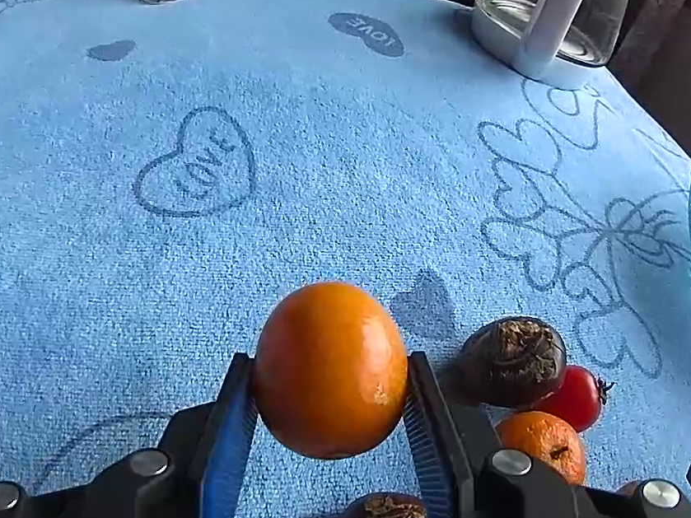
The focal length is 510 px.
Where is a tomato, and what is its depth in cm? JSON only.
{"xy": [579, 401], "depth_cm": 17.4}
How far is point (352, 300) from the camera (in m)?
0.111
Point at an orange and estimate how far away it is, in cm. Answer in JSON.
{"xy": [332, 357], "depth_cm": 10.1}
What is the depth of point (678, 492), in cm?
6.2
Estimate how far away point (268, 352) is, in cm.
10.8
